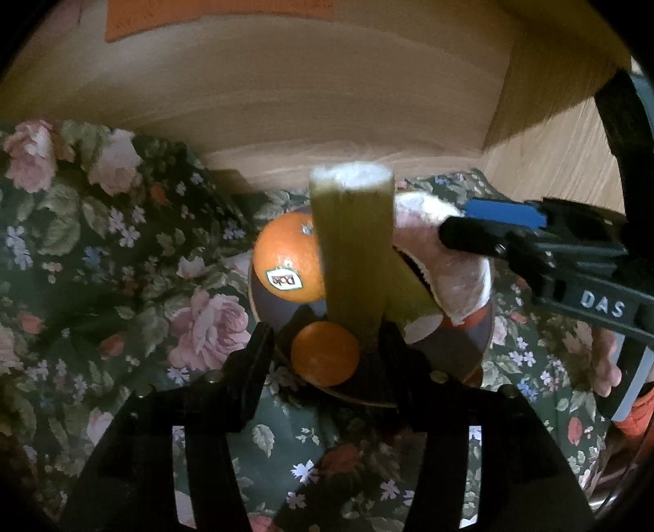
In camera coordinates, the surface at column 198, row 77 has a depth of 14.1 centimetres.
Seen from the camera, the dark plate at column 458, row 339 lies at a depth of 15.3 centimetres.
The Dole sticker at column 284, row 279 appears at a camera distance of 13.4 centimetres.
